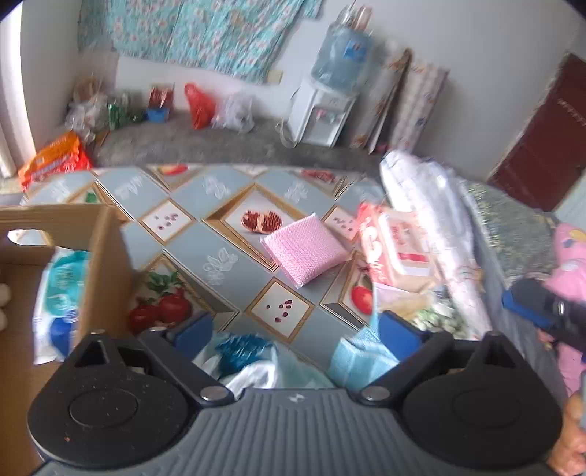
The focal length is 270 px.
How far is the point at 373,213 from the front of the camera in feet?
1.407

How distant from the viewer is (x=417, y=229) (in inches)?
16.86

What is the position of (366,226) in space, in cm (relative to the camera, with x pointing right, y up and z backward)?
(11.4, 3.8, -42.8)

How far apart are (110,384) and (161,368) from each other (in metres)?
0.019

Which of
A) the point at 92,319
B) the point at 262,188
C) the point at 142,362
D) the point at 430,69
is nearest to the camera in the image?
the point at 142,362

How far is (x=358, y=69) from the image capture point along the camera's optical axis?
1213 mm

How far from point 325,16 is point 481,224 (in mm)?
1382

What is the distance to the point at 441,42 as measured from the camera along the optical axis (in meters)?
1.156

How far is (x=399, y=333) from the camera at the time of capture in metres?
0.113

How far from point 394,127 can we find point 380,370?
1709mm

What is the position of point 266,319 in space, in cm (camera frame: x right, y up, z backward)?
(-3.5, -8.4, -32.2)

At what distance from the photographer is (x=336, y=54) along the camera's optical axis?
3.712ft

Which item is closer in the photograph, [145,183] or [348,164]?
[145,183]

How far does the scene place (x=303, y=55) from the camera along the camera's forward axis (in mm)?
1283

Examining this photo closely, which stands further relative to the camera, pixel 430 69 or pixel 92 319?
pixel 430 69

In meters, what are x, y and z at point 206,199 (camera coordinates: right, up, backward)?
(-0.140, 0.079, -0.411)

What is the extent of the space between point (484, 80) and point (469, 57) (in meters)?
0.262

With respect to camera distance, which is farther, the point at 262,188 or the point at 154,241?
the point at 262,188

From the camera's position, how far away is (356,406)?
55 millimetres

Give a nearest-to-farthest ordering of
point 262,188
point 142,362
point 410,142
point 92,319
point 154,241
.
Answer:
point 142,362 < point 92,319 < point 154,241 < point 262,188 < point 410,142

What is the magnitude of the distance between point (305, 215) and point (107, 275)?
0.321 metres

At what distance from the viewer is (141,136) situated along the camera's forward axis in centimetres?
118.5

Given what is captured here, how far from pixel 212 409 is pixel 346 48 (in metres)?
1.506
